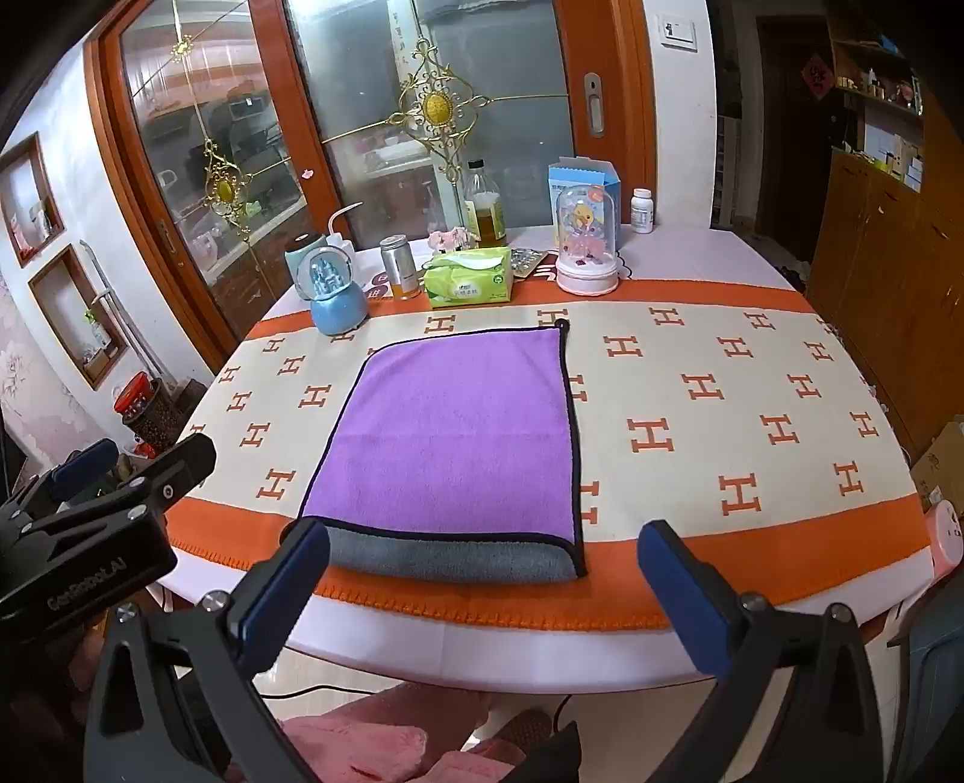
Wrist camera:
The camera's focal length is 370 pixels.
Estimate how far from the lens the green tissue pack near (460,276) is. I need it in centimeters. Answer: 54.5 centimeters
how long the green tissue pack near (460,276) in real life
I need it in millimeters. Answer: 142 millimeters
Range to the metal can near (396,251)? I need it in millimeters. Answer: 577 millimeters
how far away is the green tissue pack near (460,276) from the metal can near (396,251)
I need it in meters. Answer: 0.133 meters
